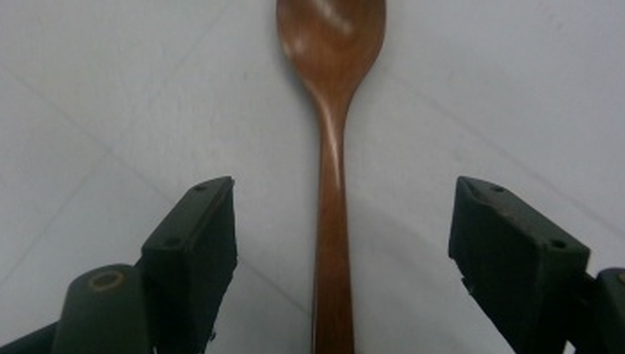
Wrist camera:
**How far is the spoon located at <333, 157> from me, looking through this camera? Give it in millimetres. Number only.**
144

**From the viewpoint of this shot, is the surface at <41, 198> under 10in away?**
Yes

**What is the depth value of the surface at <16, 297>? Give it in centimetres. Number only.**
15.0

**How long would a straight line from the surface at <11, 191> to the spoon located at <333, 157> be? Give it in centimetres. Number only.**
13.2

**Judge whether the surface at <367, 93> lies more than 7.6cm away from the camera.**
Yes

